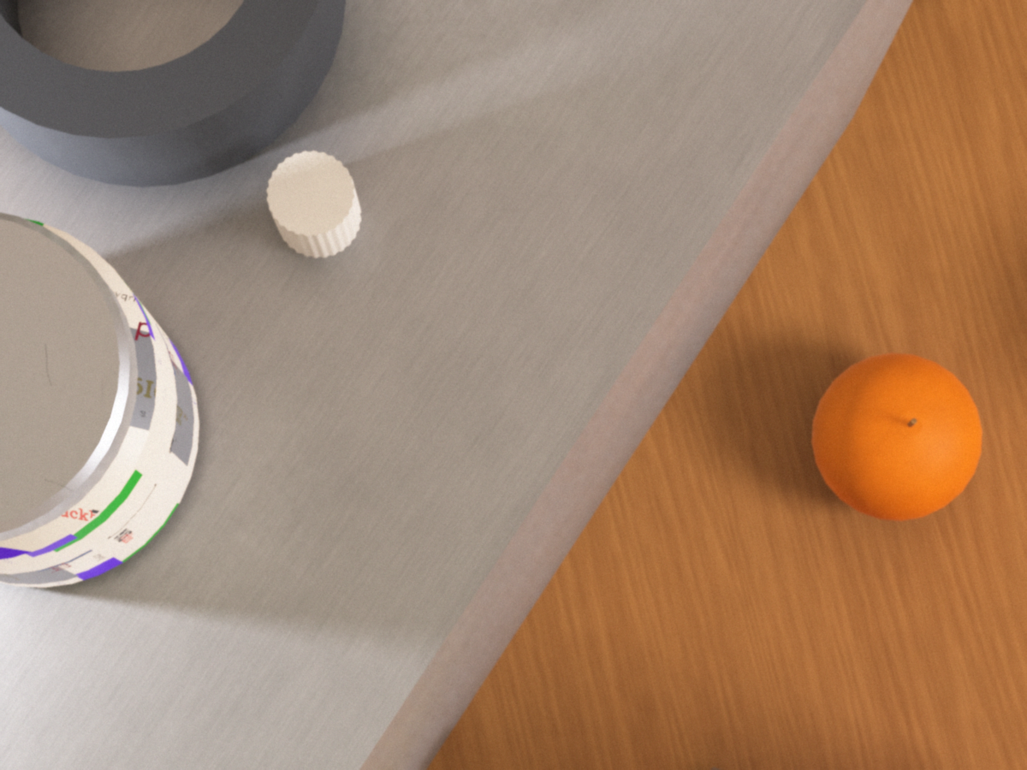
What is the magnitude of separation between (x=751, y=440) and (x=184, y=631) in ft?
1.581

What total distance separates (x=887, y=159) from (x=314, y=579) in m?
0.539

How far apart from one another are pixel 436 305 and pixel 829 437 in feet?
1.324

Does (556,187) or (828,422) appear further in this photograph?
(828,422)

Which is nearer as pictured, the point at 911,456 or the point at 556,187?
the point at 556,187

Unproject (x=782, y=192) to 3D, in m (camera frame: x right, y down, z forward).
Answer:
(0.104, -0.075, 0.850)

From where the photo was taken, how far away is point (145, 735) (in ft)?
1.939

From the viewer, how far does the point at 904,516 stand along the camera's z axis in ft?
3.224

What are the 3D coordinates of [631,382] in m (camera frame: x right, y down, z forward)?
(0.036, -0.001, 0.677)

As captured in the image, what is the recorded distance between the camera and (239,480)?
1.978 feet

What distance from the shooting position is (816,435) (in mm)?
990

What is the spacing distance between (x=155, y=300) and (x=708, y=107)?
165 mm

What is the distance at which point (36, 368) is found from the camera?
1.672ft

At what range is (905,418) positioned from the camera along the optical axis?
0.962 metres

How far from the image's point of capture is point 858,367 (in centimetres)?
98.6

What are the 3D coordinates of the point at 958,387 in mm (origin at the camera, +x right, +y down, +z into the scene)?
(199, 1, 978)

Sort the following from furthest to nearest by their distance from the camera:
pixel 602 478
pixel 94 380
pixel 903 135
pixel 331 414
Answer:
pixel 903 135 → pixel 602 478 → pixel 331 414 → pixel 94 380

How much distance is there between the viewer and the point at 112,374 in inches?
20.05

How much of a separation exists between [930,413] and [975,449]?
0.099ft

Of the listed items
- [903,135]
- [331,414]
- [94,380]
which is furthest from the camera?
[903,135]

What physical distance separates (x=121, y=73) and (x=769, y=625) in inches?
20.93

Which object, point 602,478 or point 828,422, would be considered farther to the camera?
point 828,422

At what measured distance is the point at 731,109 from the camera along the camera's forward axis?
2.039 ft
